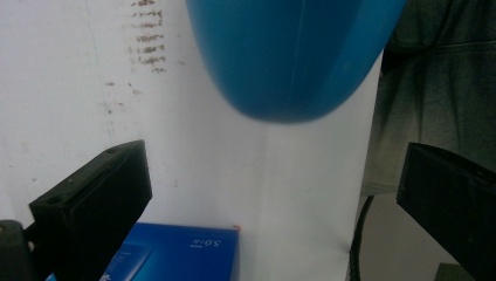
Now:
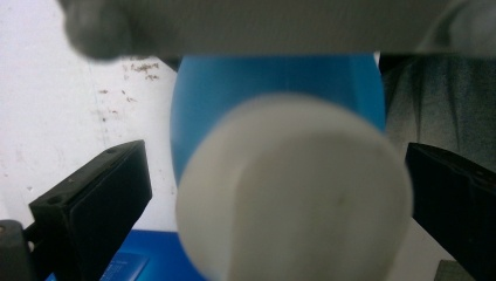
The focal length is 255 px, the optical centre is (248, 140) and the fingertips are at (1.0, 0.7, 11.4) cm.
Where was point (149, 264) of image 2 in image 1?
[152, 255]
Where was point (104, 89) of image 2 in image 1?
[111, 81]
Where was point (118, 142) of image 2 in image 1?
[122, 136]
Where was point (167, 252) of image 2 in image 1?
[171, 244]
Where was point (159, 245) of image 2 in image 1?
[162, 237]
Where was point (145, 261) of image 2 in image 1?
[148, 252]
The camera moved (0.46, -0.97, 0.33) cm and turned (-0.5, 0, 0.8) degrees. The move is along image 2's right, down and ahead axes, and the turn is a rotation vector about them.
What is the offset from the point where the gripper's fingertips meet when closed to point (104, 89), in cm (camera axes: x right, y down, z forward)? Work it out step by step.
Match in image 1: (111, 81)
Lens distortion: small
Without the rotation = (111, 81) rotated by (0.5, 0, -0.8) degrees = (110, 81)
Parallax in y = 81 - 89 = -8 px, too small to triangulate
Depth ~ 27.6 cm
Right of the camera = (x - centre x) * depth / focal length = (104 - 248) * 27.6 / 255 = -15.6 cm
Down from the camera = (y - centre y) * depth / focal length = (89 - 140) * 27.6 / 255 = -5.5 cm
From the fingertips = (right, down, depth) - fingertips = (-15.6, -5.5, 27.6) - (1.0, 0.7, 11.4) = (-16.6, -6.2, 16.2) cm
Between the fingers? no
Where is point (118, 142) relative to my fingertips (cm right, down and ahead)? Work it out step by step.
Match in image 1: (122, 136)
Lens distortion: small
Without the rotation = (122, 136) rotated by (0.5, 0, -0.8) degrees = (122, 136)
Parallax in y = 136 - 142 = -6 px, too small to triangulate
Depth ~ 29.4 cm
Right of the camera = (x - centre x) * depth / focal length = (118 - 248) * 29.4 / 255 = -15.0 cm
Down from the camera = (y - centre y) * depth / focal length = (142 - 140) * 29.4 / 255 = 0.2 cm
From the fingertips = (right, down, depth) - fingertips = (-15.0, 0.2, 29.4) - (1.0, 0.7, 11.4) = (-16.0, -0.5, 18.0) cm
Between the fingers? no
